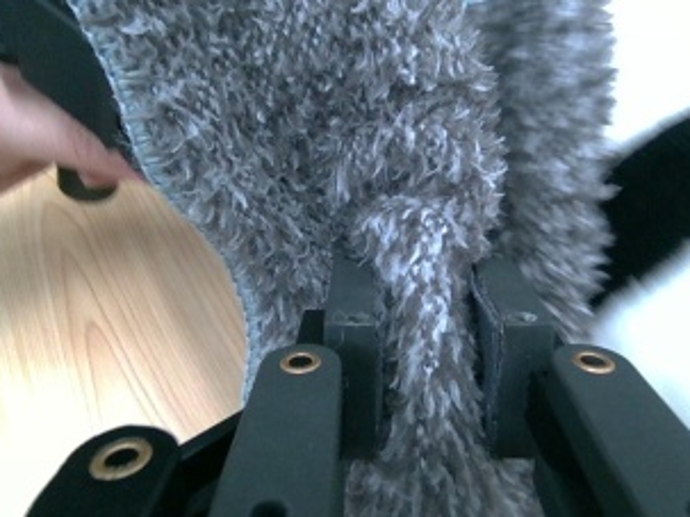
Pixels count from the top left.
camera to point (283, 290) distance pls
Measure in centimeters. 10.3
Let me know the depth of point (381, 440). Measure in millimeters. 79
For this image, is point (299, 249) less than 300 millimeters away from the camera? Yep.
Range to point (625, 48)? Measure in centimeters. 26.5
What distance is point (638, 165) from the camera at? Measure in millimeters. 109
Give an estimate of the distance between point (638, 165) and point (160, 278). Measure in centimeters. 21.1
